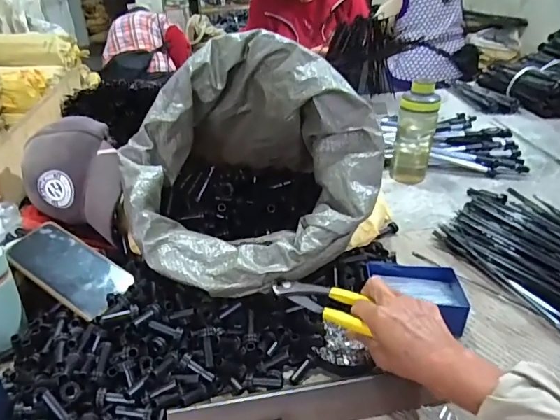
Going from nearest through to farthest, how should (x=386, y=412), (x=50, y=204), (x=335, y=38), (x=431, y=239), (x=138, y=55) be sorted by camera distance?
(x=386, y=412), (x=50, y=204), (x=431, y=239), (x=335, y=38), (x=138, y=55)

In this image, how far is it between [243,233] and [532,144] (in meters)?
0.85

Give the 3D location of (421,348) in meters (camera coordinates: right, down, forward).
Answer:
(0.127, 0.125, 0.409)

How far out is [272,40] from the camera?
56.7 cm

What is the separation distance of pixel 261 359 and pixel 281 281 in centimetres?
8.6

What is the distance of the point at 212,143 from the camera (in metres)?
0.74

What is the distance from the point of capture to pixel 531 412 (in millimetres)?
336

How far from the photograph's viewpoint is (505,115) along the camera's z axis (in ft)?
4.42

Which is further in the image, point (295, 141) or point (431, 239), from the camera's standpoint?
point (431, 239)

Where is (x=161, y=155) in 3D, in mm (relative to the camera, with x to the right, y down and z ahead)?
(-162, -74, 585)

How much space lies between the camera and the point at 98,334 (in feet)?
1.52

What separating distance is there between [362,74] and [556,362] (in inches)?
45.99

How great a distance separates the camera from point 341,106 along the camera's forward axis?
21.78 inches

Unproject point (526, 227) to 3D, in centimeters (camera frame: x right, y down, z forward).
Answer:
(36.8, 2.6, 68.9)

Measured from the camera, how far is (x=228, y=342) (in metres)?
0.48

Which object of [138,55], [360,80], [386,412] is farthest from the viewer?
[138,55]

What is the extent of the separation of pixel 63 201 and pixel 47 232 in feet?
0.18

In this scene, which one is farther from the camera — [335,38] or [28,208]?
[335,38]

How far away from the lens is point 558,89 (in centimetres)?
131.5

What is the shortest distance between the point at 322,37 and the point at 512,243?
1158 mm

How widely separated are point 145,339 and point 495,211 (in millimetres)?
580

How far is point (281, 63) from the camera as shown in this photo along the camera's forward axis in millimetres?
561

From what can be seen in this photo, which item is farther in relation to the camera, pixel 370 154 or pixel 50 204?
pixel 50 204
